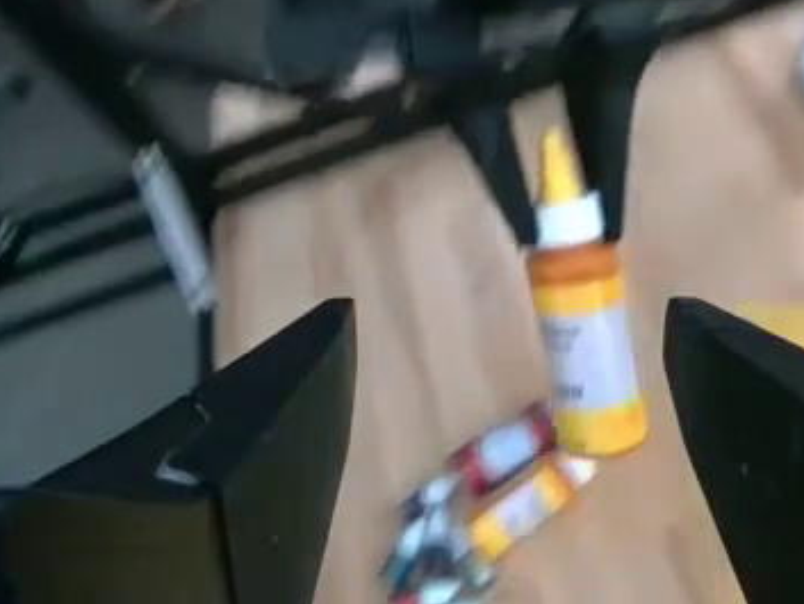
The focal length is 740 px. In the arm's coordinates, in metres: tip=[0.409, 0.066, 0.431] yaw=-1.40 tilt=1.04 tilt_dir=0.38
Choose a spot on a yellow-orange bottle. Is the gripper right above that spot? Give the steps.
Yellow-orange bottle: pixel (575, 265)
Spot straight below the gripper: below the image
Error right in the image ≈ -0.009 m
Error up in the image ≈ 0.088 m
Image right, in the arm's axes = (cos(yaw), sin(yaw)) = (cos(-1.40), sin(-1.40)) = (0.170, -0.985)
Image up, in the arm's axes = (-sin(yaw), cos(yaw)) = (0.985, 0.170)
Move = error right · image right + error up · image up = -0.009 · (0.170, -0.985) + 0.088 · (0.985, 0.170) = (0.085, 0.024) m
Target = tip + move = (0.409, 0.066) + (0.085, 0.024) = (0.494, 0.090) m
Length of the move = √(0.085² + 0.024²) = 0.088 m
Lined up (within 0.02 m)? 0.088 ≥ 0.02, so no
